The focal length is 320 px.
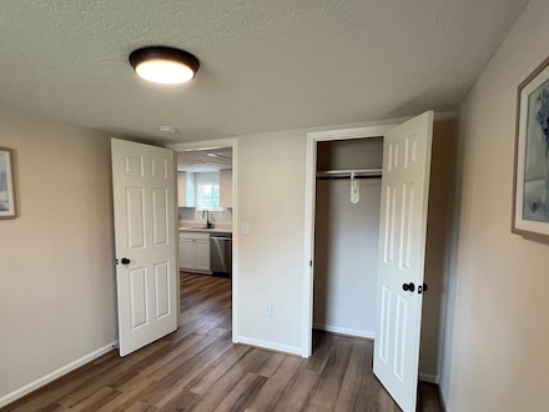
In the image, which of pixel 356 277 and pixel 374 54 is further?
pixel 356 277

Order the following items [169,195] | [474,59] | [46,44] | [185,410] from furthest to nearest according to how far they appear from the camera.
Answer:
[169,195]
[185,410]
[474,59]
[46,44]

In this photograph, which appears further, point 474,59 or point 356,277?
point 356,277

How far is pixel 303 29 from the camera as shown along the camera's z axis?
129 cm

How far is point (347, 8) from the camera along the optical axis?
1177 millimetres

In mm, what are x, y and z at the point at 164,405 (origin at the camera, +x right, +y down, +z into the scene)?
(-784, 1408, 2058)

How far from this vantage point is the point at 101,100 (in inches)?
78.4

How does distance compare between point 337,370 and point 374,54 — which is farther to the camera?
point 337,370

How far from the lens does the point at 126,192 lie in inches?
110

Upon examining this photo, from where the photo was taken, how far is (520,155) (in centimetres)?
115

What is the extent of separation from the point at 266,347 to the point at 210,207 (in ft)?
13.4

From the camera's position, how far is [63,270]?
2.39 metres

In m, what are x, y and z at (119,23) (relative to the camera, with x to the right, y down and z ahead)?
(-0.58, -0.66, 1.18)

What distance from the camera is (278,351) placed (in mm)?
2980

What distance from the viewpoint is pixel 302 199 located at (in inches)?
114

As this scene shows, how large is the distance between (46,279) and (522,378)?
2.82 m

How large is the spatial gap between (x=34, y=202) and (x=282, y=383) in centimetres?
234

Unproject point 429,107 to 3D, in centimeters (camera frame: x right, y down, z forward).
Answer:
(106, -66, 244)

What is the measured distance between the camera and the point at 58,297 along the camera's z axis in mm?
2335

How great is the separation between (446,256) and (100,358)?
3018mm

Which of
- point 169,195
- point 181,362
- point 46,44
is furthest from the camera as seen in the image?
point 169,195

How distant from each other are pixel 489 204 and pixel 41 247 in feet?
9.27

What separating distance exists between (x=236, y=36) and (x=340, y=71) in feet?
2.00
